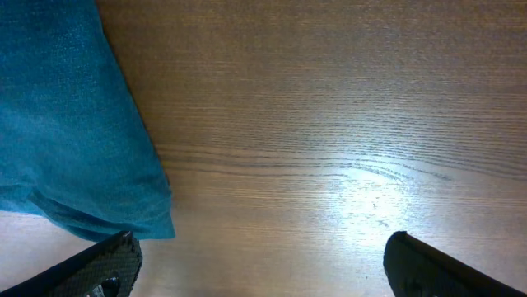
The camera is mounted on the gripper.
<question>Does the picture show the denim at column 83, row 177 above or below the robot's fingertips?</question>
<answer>above</answer>
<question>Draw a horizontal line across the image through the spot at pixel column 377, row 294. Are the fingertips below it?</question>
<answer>no</answer>
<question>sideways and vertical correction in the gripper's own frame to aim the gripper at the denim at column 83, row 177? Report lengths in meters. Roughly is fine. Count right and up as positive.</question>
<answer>-0.14, -0.04</answer>
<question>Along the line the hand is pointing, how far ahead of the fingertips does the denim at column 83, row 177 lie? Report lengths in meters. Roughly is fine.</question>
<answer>0.11</answer>
